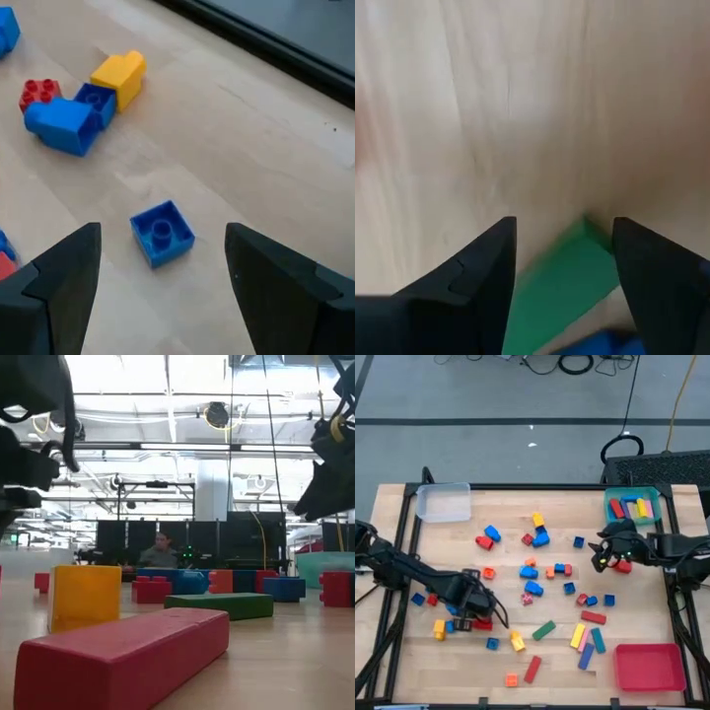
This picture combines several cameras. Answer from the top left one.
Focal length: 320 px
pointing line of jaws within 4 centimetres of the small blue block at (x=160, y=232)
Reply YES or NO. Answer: NO
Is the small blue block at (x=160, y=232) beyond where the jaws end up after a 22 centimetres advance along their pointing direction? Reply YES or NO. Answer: NO
